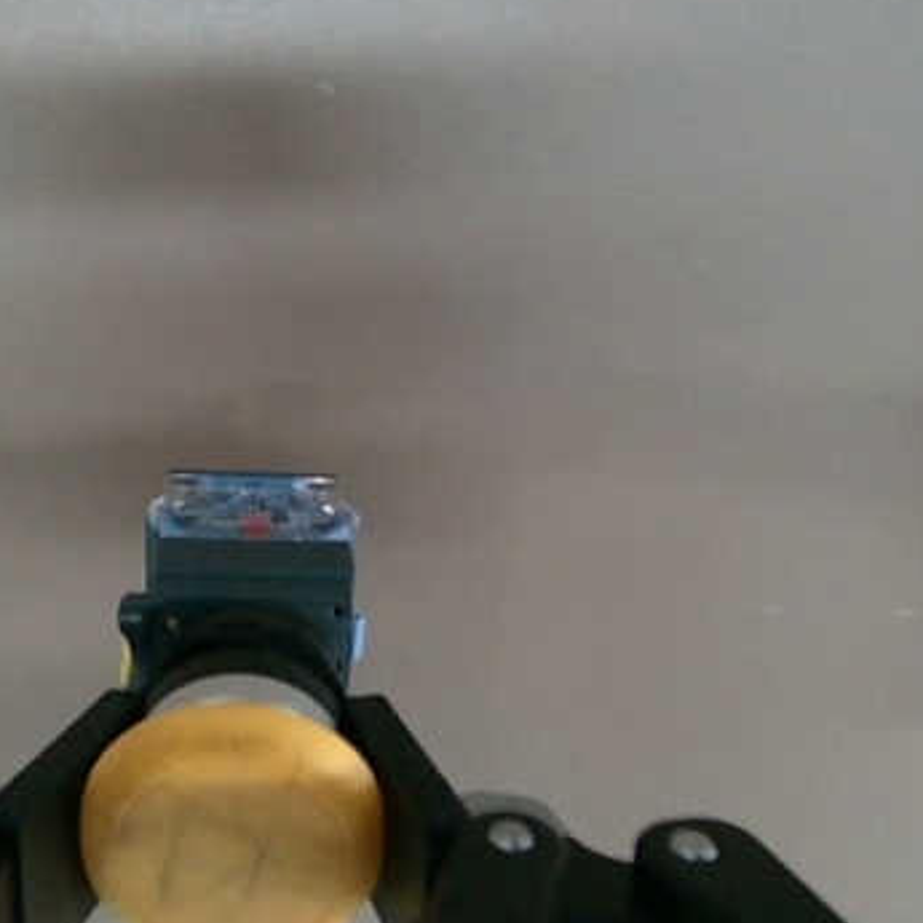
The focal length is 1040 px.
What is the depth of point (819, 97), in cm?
25.8
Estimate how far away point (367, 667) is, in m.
0.301
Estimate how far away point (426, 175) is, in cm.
25.9
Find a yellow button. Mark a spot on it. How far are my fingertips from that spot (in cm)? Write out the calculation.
Where the fingertips would meet: at (251, 747), depth: about 16.4 cm
Yellow button: at (234, 819), depth: about 12.2 cm
Ahead = object depth - fingertip depth = 12.2 - 16.4 = -4.2 cm
Right of the fingertips: about 0.1 cm
Down from the fingertips: about -0.7 cm
Straight-line distance = sqrt(ahead^2 + right^2 + down^2) = sqrt((-4.2)^2 + 0.1^2 + (-0.7)^2) = 4.3 cm
